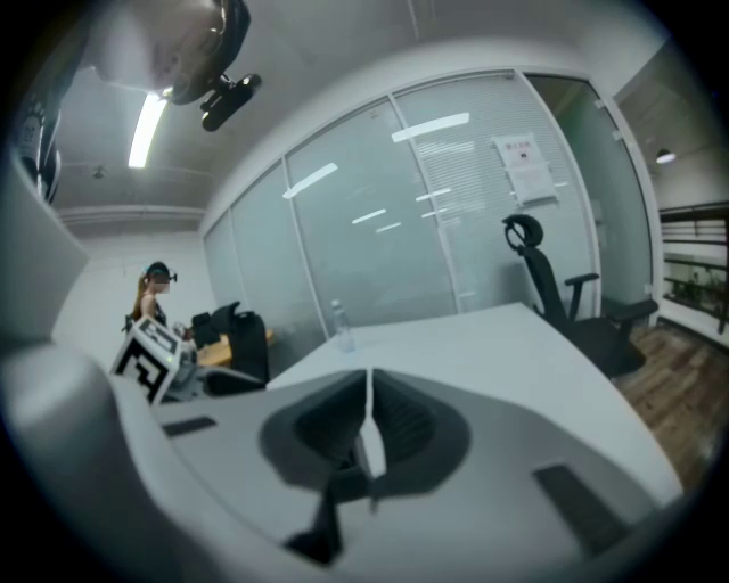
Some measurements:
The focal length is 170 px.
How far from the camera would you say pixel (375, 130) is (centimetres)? 99.3 cm
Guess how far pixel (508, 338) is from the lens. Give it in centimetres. 44.8 cm
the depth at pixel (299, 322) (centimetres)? 157.9 cm
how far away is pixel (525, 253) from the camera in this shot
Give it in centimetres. 56.7 cm
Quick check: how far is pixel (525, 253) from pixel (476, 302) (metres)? 0.489 m
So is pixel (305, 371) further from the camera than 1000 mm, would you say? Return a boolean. false
